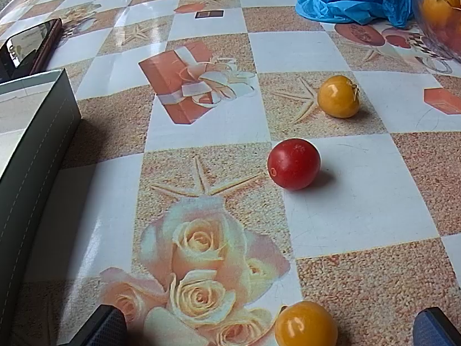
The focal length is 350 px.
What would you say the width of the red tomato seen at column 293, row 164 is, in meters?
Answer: ~0.022 m
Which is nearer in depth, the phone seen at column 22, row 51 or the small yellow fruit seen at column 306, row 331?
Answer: the small yellow fruit
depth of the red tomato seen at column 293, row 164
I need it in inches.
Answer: ~5.5 in
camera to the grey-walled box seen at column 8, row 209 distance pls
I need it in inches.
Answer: ~4.4 in
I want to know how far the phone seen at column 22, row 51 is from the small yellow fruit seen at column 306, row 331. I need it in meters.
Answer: ~0.353 m
